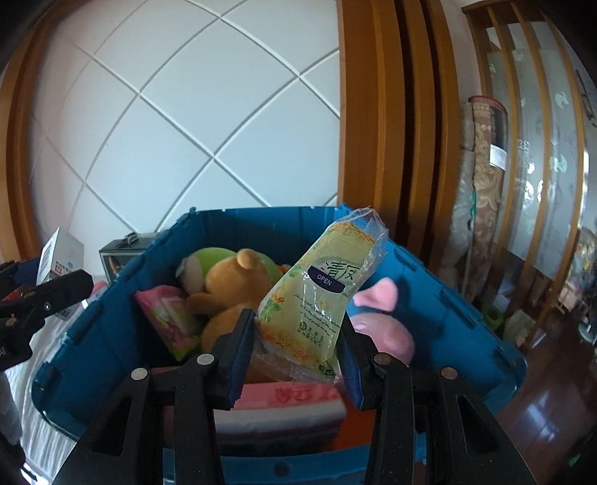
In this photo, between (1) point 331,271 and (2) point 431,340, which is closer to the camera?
(1) point 331,271

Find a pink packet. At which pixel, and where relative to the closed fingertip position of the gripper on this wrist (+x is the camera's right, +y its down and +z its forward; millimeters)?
[168,317], offset (-160, 44, 124)

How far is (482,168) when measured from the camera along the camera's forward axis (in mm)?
687

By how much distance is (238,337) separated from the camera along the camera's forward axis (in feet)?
0.296

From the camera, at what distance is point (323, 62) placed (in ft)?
1.973

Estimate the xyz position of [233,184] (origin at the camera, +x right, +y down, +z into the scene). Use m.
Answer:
(-0.208, -0.239, 0.743)

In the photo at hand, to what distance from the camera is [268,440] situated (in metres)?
0.137

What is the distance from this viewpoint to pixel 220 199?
29.78 inches

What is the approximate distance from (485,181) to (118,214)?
4.954ft

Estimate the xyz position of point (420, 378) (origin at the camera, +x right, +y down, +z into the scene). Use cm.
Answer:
(4.4, 4.3, 6.2)

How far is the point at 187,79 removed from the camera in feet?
1.826

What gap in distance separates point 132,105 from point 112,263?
0.571m

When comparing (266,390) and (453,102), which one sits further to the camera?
(453,102)

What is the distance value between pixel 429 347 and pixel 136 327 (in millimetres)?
354

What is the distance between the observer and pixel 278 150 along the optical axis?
72.1cm

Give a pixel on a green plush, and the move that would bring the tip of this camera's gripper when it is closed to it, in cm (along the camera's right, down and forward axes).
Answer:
(202,265), offset (-14.2, -1.9, 20.4)

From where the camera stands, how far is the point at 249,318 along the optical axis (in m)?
0.106

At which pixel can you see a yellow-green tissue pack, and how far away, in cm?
(320,299), 9.3 cm

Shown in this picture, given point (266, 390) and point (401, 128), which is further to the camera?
point (401, 128)

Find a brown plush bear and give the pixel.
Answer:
(231, 287)

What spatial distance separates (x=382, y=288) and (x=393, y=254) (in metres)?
0.074
